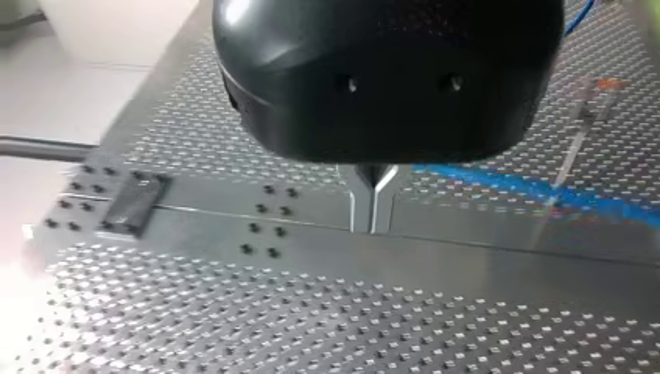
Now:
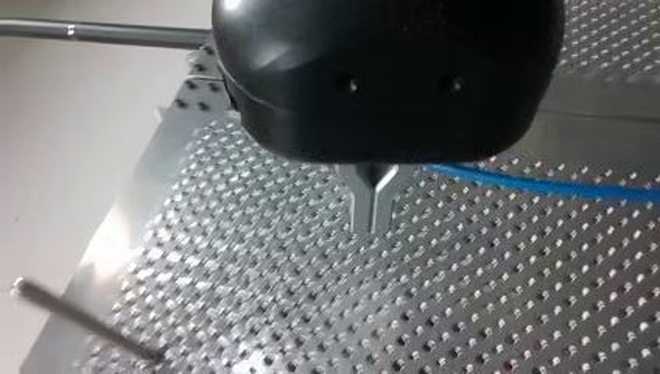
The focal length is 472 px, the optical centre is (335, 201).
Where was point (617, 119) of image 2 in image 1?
[448, 242]
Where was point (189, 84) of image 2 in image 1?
[61, 203]
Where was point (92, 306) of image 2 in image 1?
out of view
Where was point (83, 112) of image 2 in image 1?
out of view
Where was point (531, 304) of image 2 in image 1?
out of view
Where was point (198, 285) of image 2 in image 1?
out of view
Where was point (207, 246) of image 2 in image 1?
out of view
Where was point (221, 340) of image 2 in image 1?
out of view
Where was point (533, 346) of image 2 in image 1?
out of view
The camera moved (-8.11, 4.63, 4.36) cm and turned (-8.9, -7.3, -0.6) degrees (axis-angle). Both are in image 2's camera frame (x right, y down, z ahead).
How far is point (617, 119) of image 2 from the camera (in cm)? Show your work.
Same point in image 1: (448, 242)
Lens distortion: small
With the camera's turn undone = (448, 242) rotated by (8.9, 7.3, 0.6) degrees = (514, 170)
Shift in x = 514 - 617 = -103 px
Pixels from centre = 514 - 335 = 179 px
Depth = (focal length × move right - pixels from centre × move ahead) / shift = (472 × (-8.11) - 179 × 4.36) / (-103) = (-3827.92 - 780.44) / (-103) = -4608.36 / (-103) = 44.7 cm
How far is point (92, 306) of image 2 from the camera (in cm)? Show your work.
Same point in image 1: out of view, so can't triangulate
Depth by eye ≈ 42.9 cm
